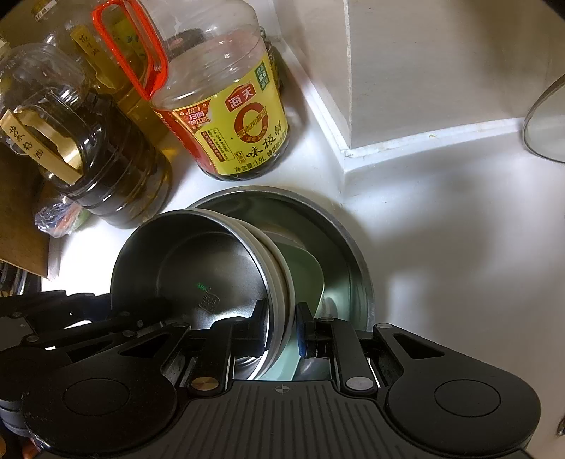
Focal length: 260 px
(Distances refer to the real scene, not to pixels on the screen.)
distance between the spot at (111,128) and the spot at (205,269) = 17.1 centimetres
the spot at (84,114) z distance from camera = 16.2 centimetres
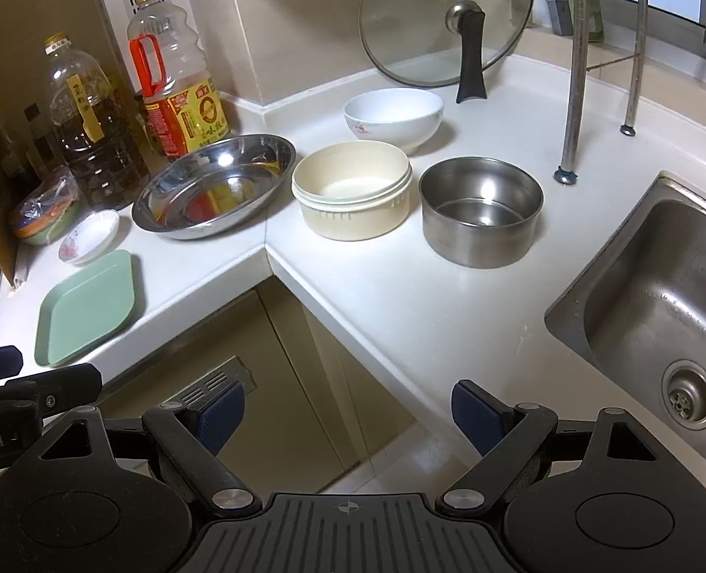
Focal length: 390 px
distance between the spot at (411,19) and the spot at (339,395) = 68.2 centimetres
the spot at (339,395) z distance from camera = 67.3 centimetres
